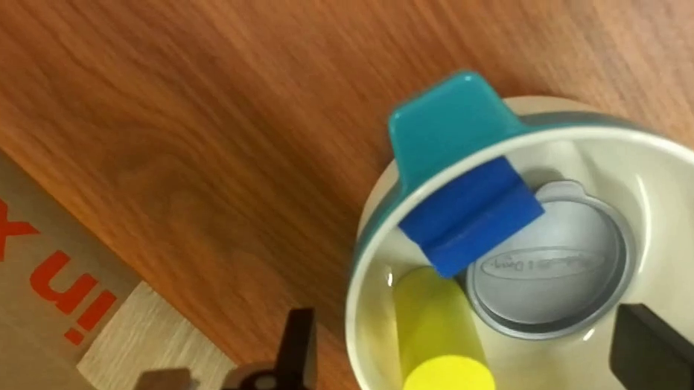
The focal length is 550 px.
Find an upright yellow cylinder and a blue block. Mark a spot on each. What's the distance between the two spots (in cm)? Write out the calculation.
Upright yellow cylinder: at (440, 335), depth ≈ 17.9 cm
Blue block: at (473, 216), depth ≈ 17.0 cm
Difference in the image plane ≈ 3.9 cm
Depth difference = 17.9 - 17.0 = 0.9 cm
Straight-line distance = sqrt(difference in the image plane^2 + depth difference^2) = sqrt(3.9^2 + 0.9^2) = 4.0 cm
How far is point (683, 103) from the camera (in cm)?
19.5
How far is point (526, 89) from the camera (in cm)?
19.4
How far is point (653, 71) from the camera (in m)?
0.190
